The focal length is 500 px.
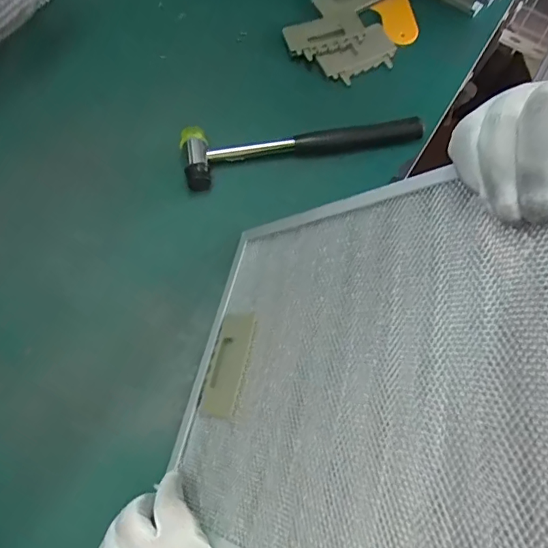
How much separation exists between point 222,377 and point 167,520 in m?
0.115

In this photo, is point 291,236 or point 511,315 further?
point 291,236

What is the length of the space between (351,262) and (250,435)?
0.145 meters

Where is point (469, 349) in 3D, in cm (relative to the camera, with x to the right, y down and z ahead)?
(10.4, 4.0, 26.3)

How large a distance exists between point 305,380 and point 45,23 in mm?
506

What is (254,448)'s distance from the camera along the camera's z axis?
351mm

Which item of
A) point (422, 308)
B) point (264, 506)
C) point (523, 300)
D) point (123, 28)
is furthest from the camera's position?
point (123, 28)

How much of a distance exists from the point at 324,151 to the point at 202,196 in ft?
0.430

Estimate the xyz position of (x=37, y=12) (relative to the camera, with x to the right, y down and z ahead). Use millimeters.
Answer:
(-264, -292, 554)

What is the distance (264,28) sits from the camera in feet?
1.781

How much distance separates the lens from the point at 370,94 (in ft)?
1.835

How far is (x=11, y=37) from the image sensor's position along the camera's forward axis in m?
0.553

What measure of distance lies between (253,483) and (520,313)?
7.98 inches

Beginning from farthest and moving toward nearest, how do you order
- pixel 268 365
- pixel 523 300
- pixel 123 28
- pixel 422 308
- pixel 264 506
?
pixel 123 28 > pixel 268 365 > pixel 264 506 > pixel 422 308 > pixel 523 300

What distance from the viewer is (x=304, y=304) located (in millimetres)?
373

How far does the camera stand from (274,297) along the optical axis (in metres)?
0.402

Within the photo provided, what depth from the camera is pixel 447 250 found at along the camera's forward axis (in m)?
0.283

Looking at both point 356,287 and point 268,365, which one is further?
point 268,365

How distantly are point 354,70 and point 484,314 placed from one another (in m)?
0.364

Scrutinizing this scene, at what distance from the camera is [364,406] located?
296mm

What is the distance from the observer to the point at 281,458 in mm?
328

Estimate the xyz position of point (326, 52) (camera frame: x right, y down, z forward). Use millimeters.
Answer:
(56, -235, 526)

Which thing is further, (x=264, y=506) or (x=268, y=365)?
(x=268, y=365)
